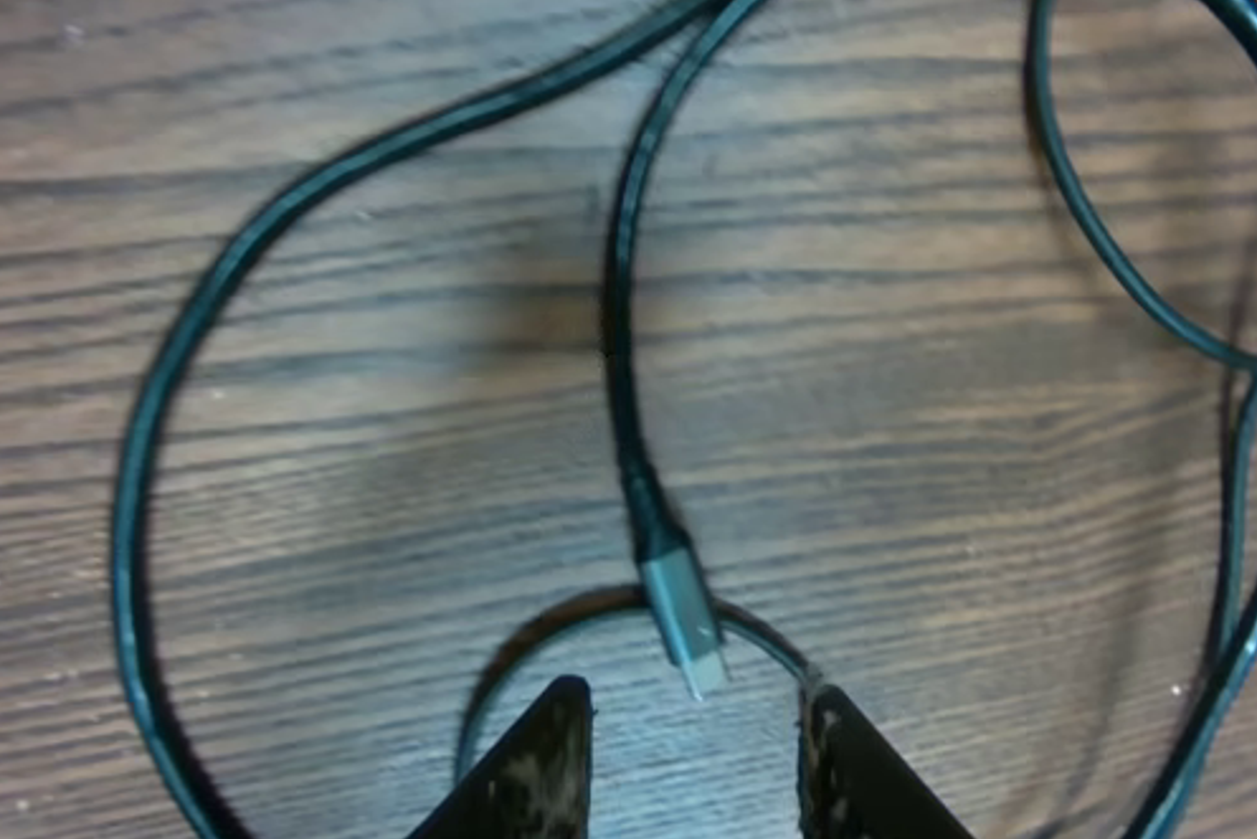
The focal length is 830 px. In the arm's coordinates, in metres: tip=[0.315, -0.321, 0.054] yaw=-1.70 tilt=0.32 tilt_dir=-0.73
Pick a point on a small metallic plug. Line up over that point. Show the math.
Small metallic plug: pixel (670, 571)
Spot straight below the gripper: (643, 563)
Error right in the image: about 0.005 m
Error up in the image: about -0.001 m
Image right, in the arm's axes = (cos(yaw), sin(yaw)) = (cos(-1.70), sin(-1.70)) = (-0.129, -0.992)
Image up, in the arm's axes = (-sin(yaw), cos(yaw)) = (0.992, -0.129)
Move = error right * image right + error up * image up = 0.005 * (-0.129, -0.992) + (-0.001) * (0.992, -0.129) = (-0.002, -0.005) m
Target = tip + move = (0.315, -0.321) + (-0.002, -0.005) = (0.313, -0.326) m
Length of the move = sqrt((-0.002)^2 + (-0.005)^2) = 0.005 m
Lined up before the move (within 0.02 m)? 0.005 < 0.02, so yes
